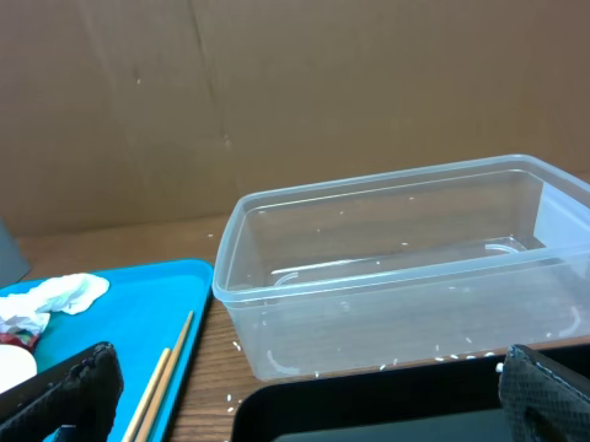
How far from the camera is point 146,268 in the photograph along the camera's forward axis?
0.504 metres

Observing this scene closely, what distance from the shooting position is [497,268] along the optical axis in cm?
26.2

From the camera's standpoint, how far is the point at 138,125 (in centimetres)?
60.1

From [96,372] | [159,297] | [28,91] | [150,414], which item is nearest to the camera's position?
[96,372]

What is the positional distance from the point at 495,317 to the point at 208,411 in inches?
9.17

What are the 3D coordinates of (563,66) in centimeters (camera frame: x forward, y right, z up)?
(51.8, 36.2, 20.8)

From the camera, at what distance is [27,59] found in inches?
22.28

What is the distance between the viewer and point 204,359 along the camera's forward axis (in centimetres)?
36.6

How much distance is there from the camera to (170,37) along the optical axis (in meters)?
0.538

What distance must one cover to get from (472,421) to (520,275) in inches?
4.06

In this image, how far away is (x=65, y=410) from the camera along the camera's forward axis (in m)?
0.077

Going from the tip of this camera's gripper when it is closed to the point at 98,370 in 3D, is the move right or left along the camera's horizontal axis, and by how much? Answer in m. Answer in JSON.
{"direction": "left", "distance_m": 0.046}

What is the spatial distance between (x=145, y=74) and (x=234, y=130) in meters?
0.143

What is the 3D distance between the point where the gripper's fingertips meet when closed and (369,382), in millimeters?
187

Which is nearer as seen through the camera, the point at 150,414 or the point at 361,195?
the point at 150,414

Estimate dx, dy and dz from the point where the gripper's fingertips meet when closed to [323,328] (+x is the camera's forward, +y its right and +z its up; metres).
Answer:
(0.203, 0.019, -0.046)

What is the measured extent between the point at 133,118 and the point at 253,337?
0.433 m

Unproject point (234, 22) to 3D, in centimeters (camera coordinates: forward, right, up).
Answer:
(52.4, -7.9, 26.1)

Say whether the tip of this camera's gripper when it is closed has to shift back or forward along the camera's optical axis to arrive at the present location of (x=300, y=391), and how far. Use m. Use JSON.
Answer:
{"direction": "forward", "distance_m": 0.170}

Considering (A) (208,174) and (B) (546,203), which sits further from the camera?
(A) (208,174)

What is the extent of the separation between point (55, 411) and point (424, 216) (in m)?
0.411

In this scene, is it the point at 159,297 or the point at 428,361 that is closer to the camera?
the point at 428,361

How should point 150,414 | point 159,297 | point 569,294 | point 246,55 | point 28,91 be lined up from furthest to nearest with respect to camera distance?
point 28,91 → point 246,55 → point 159,297 → point 150,414 → point 569,294

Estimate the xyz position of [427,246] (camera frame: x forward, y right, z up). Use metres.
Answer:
(0.455, 0.153, -0.029)

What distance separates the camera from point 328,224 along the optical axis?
442mm

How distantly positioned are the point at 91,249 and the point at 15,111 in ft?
0.771

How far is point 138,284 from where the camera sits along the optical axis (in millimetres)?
498
